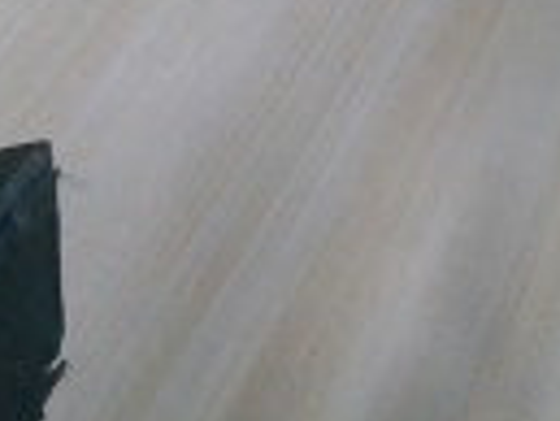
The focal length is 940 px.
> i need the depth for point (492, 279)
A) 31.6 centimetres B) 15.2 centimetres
B
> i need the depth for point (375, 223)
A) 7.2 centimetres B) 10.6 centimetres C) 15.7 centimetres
C
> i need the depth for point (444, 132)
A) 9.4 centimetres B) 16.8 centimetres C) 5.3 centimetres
B
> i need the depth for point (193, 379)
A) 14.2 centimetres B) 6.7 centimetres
A
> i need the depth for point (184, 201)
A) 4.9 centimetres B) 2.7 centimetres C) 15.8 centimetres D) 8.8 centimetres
C
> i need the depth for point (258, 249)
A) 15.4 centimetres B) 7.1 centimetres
A
